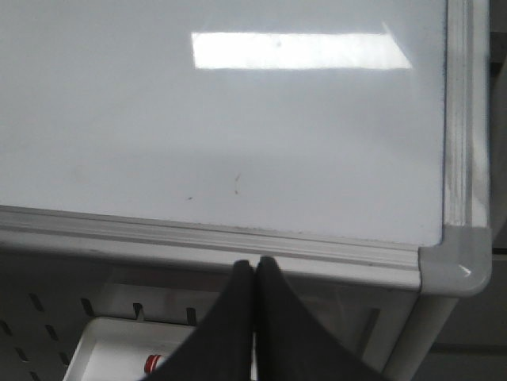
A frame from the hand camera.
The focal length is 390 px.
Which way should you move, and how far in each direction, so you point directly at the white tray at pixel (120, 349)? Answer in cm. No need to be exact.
11 cm left, then 16 cm down

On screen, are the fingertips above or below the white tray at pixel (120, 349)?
above

